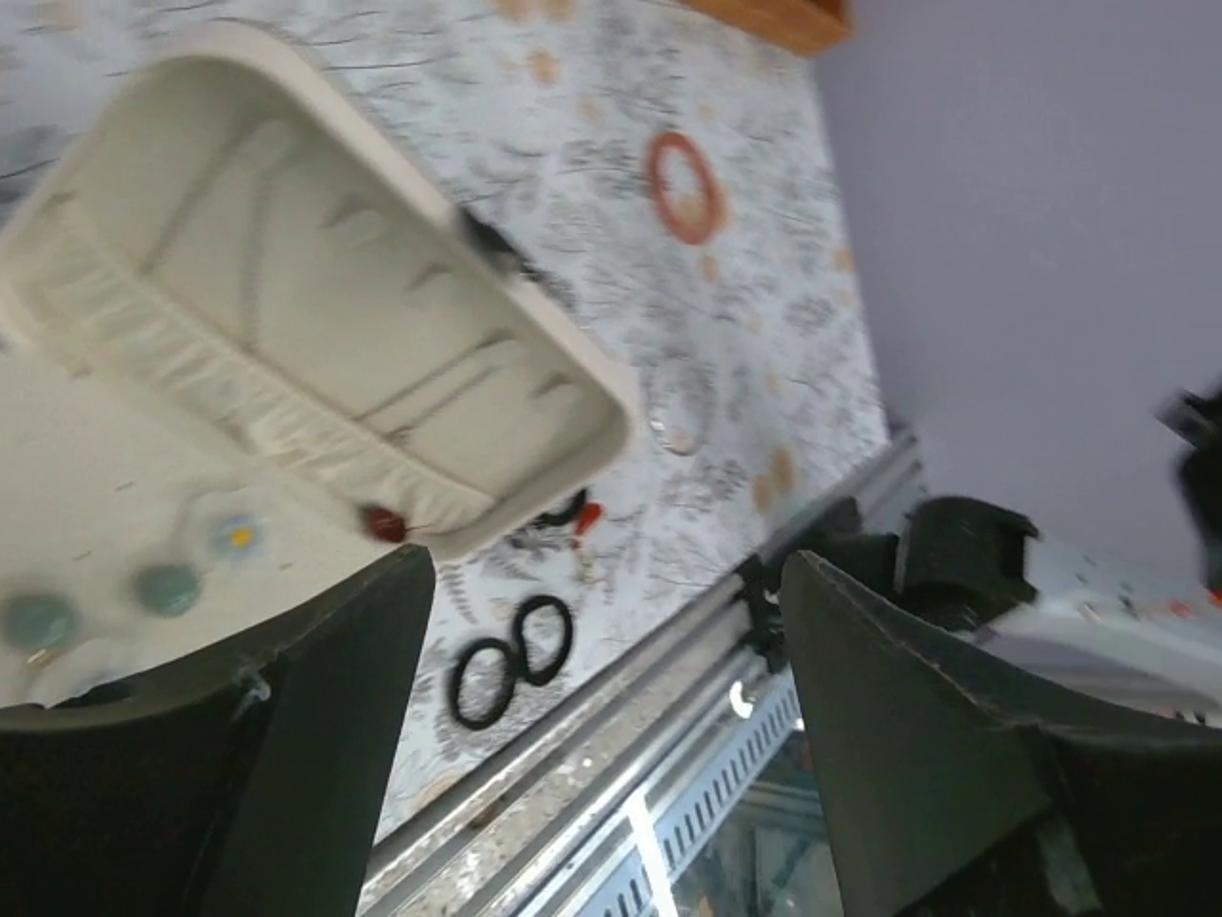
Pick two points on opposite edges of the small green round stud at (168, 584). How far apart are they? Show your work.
Actual span ≈ 1.4 cm
Edges: (168, 564), (168, 616)
Apparent span = 616 − 564 = 52 px
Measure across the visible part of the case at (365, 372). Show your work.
Actual span ≈ 15.7 cm
Edges: (86, 133), (532, 516)
Apparent span = √((532 − 86)² + (516 − 133)²) = 588 px
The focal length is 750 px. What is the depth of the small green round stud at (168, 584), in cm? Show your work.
Depth = focal length × actual span / apparent span = 750 × 1.4 / 52 = 20.2 cm
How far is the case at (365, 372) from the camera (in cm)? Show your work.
Depth = focal length × actual span / apparent span = 750 × 15.7 / 588 = 20.0 cm
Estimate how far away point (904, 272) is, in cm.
75.6
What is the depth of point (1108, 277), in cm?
66.4
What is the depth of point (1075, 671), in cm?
78.2
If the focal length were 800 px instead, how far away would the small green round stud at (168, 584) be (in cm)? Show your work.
Depth = focal length × actual span / apparent span = 800 × 1.4 / 52 = 21.5 cm
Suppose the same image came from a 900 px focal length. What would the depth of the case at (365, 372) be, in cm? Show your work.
Depth = focal length × actual span / apparent span = 900 × 15.7 / 588 = 24.0 cm
